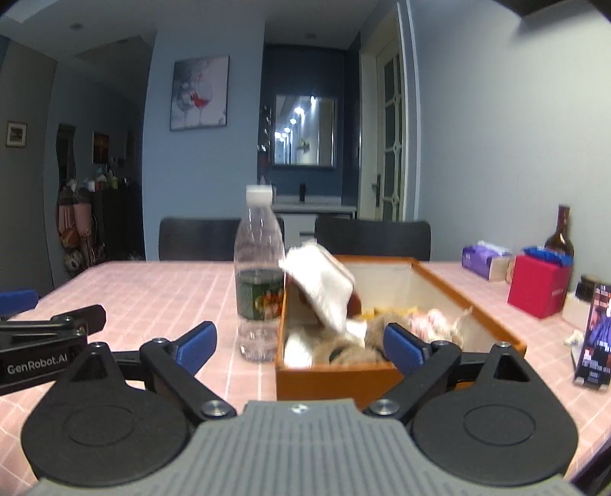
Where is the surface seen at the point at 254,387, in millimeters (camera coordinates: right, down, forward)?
(-58, 155, 313)

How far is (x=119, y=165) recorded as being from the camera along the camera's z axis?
3.28 meters

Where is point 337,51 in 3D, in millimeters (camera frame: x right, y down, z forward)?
(356, -2089, 2326)

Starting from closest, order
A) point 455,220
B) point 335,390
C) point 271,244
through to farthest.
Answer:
1. point 335,390
2. point 271,244
3. point 455,220

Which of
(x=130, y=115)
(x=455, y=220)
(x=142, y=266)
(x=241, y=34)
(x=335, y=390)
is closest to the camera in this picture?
(x=335, y=390)

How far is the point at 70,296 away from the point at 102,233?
266.3cm

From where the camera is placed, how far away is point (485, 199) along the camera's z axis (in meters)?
0.85

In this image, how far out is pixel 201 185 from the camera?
2.00m

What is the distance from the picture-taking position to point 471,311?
0.28 metres

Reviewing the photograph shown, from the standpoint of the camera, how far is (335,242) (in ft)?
3.14

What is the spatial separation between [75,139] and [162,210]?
1698 millimetres

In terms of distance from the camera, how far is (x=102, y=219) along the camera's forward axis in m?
2.55

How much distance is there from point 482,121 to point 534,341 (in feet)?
2.61

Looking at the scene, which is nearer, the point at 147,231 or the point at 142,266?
the point at 142,266

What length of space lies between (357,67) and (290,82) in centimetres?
68.9

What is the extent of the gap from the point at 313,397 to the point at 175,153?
7.139 ft

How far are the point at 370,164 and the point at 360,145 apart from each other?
168 millimetres

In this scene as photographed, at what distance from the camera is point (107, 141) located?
9.426 feet

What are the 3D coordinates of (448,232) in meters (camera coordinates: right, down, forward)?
(0.619, -0.109, 1.099)

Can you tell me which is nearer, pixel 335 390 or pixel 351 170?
pixel 335 390

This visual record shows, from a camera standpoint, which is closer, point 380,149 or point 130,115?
point 380,149

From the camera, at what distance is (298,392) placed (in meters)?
0.18

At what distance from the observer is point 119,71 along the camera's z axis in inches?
89.63
